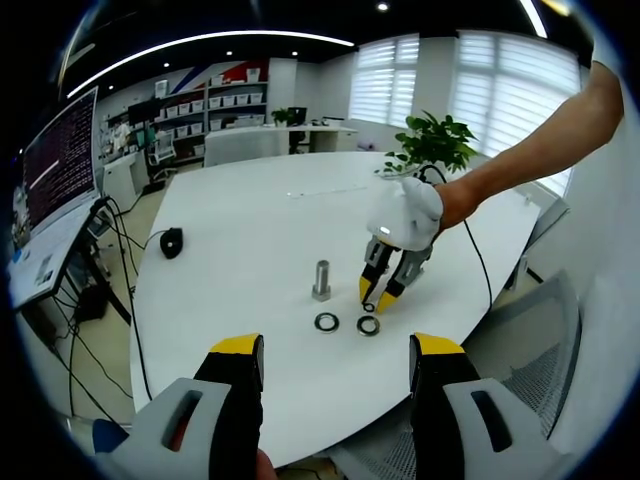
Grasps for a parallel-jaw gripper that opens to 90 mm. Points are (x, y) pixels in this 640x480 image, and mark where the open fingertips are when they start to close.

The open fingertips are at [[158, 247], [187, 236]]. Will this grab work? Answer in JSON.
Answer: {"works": true}

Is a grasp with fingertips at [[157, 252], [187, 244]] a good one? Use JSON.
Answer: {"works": true}

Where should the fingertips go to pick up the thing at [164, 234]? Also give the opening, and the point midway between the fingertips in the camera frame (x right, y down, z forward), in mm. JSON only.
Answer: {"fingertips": [[159, 247], [186, 240]], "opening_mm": 78, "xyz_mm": [-367, -3, 399]}

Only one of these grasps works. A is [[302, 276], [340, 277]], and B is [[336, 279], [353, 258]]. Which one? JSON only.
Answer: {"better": "A", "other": "finger_hits_object"}

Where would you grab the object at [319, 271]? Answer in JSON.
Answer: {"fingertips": [[306, 288], [337, 272]]}

